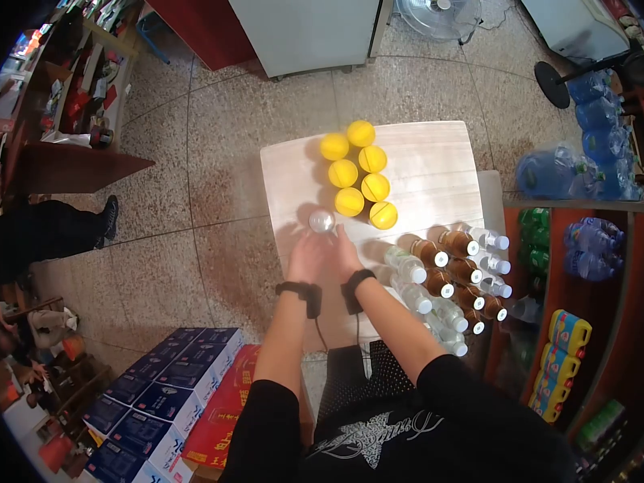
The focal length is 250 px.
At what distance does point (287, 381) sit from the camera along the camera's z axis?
0.313 meters

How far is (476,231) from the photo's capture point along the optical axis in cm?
60.8

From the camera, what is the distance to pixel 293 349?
348 millimetres

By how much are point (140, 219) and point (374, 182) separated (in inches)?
56.59

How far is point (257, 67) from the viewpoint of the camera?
3.581 ft

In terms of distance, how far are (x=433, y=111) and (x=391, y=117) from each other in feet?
0.792

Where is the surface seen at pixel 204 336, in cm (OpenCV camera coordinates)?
(-65.3, 51.6, 117.8)

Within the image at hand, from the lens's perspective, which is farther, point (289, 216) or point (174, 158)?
point (174, 158)

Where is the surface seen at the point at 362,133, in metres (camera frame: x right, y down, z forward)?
(0.088, -0.246, 0.519)

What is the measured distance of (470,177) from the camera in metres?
0.616

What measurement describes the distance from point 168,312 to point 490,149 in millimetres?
2132

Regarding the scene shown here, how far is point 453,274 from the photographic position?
1.920ft

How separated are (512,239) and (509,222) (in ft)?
0.280

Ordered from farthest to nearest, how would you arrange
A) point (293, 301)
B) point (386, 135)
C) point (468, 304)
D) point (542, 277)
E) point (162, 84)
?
point (162, 84) → point (542, 277) → point (386, 135) → point (468, 304) → point (293, 301)

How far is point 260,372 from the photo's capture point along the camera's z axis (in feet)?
1.028

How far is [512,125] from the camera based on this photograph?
3.353ft

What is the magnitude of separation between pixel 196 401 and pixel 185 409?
0.277 ft

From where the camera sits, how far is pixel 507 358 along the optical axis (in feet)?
3.100

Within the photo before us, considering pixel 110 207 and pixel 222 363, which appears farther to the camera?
pixel 110 207

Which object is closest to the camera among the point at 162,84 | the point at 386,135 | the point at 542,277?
the point at 386,135

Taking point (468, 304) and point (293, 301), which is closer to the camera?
point (293, 301)

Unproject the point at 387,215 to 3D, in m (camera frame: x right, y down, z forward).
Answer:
(0.144, -0.057, 0.532)

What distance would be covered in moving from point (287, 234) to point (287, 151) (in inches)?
9.03
